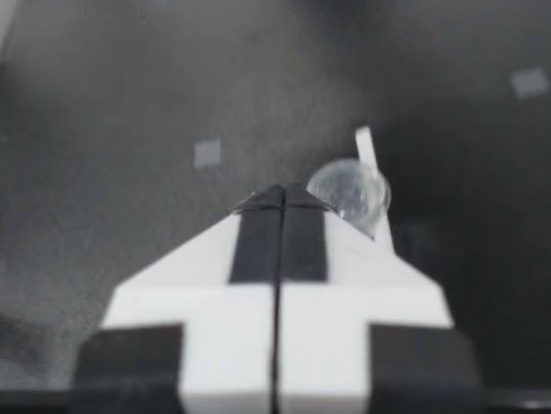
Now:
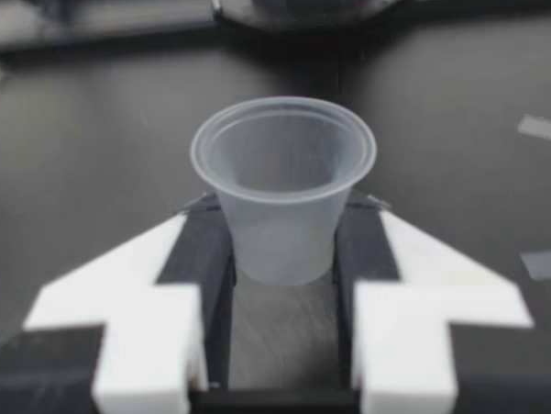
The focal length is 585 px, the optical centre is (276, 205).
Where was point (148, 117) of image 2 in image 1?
[168, 3]
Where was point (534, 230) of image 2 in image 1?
[525, 52]
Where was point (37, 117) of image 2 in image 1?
[70, 21]
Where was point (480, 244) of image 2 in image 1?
[476, 72]
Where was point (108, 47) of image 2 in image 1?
out of view
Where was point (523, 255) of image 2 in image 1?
[513, 76]
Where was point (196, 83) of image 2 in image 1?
out of view
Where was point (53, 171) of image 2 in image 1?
[98, 69]
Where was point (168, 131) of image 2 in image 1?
[189, 14]
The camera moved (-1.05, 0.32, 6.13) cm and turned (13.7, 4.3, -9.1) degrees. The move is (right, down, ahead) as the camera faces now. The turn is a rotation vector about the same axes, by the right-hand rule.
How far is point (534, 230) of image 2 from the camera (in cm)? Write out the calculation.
Match in image 1: (525, 52)
Lens distortion: small
With the camera's turn undone = (525, 52) rotated by (-13.7, -4.3, 9.1) degrees = (478, 232)
Shift in x = 478 - 534 = -56 px
Pixels from centre = 478 - 276 = 202 px
Depth = (focal length * move right - pixels from centre * move ahead) / shift = (585 * (-1.05) - 202 * 6.13) / (-56) = (-614.25 - 1238.26) / (-56) = -1852.51 / (-56) = 33.1 cm
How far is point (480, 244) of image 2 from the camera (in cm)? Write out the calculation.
Match in image 1: (476, 72)
Lens distortion: small
With the camera's turn undone = (476, 72) rotated by (-13.7, -4.3, 9.1) degrees = (432, 243)
Shift in x = 432 - 480 = -48 px
Pixels from centre = 432 - 276 = 156 px
Depth = (focal length * move right - pixels from centre * move ahead) / shift = (585 * (-1.05) - 156 * 6.13) / (-48) = (-614.25 - 956.28) / (-48) = -1570.53 / (-48) = 32.7 cm
